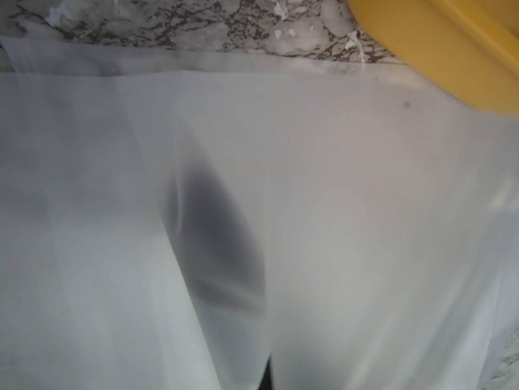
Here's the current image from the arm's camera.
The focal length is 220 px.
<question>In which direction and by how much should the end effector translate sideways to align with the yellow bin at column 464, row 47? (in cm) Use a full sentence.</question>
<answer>The sideways correction needed to align the end effector with the yellow bin at column 464, row 47 is 10.1 centimeters right.</answer>
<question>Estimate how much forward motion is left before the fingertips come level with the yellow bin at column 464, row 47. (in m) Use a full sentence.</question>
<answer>Looking down the gripper's axis, the fingertips are behind the yellow bin at column 464, row 47 by 0.089 meters.</answer>
